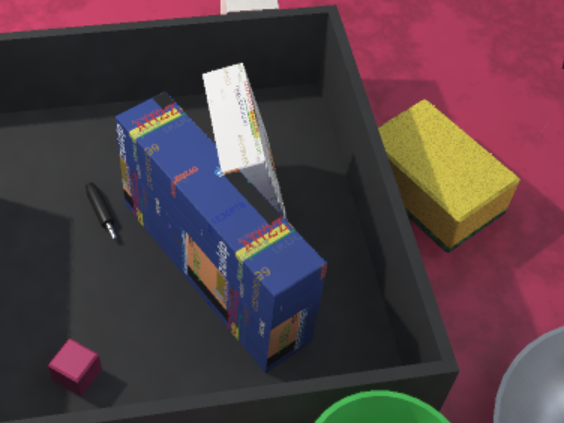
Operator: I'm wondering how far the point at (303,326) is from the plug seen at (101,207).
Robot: Best guess: 171 millimetres.
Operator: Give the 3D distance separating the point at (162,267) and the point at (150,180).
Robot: Just about 70 millimetres.
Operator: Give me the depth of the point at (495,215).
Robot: About 648 millimetres from the camera.
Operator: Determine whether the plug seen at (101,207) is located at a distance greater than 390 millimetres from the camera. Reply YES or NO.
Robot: YES
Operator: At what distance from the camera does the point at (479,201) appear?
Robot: The point at (479,201) sits about 616 millimetres away.
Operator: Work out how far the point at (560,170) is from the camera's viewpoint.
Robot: Roughly 690 millimetres from the viewpoint.
